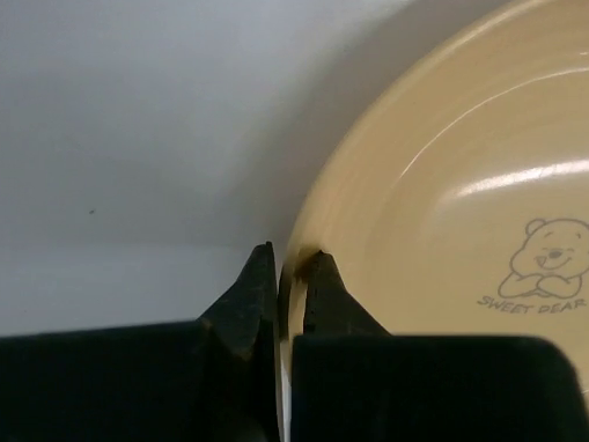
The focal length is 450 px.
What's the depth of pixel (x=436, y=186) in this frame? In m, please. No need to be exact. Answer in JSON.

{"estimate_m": 0.14}

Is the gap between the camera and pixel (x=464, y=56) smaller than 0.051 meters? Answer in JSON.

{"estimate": false}

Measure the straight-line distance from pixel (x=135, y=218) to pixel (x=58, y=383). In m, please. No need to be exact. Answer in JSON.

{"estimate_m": 0.12}

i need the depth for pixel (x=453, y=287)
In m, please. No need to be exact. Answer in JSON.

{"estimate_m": 0.16}

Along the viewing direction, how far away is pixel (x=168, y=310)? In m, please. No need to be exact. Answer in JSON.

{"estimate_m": 0.17}

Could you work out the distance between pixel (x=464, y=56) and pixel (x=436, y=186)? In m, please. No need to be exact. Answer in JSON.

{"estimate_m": 0.04}

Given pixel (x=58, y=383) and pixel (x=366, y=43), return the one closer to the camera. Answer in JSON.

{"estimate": "pixel (x=58, y=383)"}

